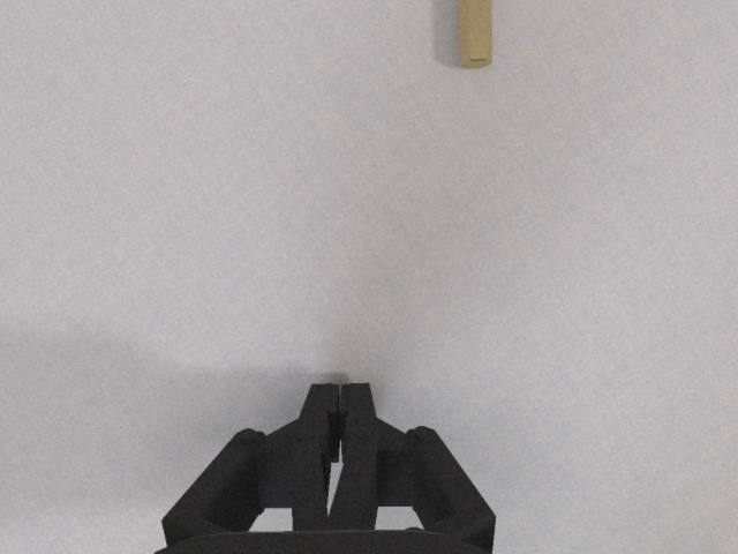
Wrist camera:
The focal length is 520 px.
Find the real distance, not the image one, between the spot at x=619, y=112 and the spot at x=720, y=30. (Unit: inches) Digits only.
1.4

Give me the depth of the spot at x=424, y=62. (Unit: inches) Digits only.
6.2

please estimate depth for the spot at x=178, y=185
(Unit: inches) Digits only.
6.4

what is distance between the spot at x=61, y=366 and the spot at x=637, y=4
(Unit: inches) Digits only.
8.2

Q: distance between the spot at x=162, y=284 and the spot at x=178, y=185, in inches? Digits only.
1.2

